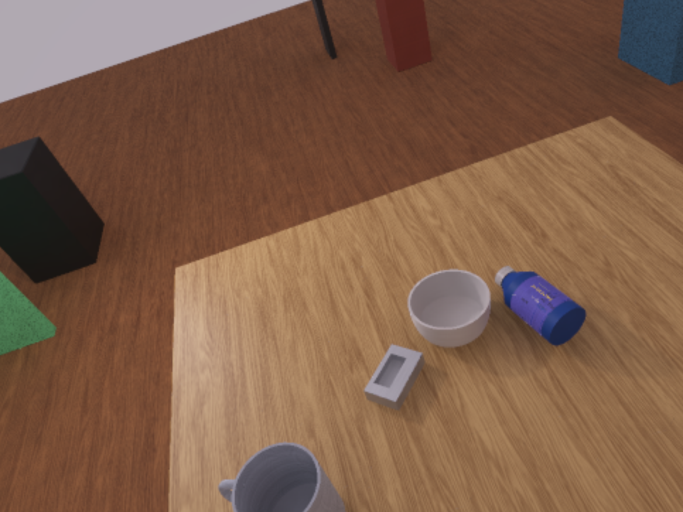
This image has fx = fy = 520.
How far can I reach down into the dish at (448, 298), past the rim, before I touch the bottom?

Approx. 4.3 cm.

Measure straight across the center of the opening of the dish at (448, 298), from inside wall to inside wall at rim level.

Approx. 10.4 cm.

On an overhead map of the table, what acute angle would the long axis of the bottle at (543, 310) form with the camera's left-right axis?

Approx. 63 deg.

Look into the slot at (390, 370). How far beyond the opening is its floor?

Approx. 1.1 cm.

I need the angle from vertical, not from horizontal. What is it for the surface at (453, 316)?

Approx. 90 deg.

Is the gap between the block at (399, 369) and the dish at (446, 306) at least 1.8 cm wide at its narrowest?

Yes.

